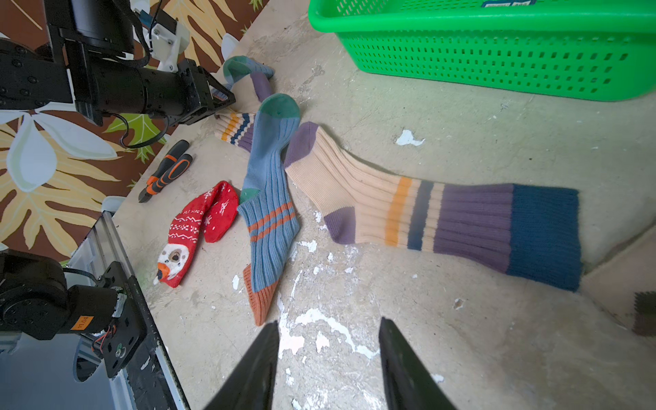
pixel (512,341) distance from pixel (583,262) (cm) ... 7.4
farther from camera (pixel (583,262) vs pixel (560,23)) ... pixel (583,262)
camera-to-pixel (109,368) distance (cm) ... 33.0
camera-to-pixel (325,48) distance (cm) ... 41.8
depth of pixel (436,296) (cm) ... 19.8
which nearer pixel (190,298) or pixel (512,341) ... pixel (512,341)
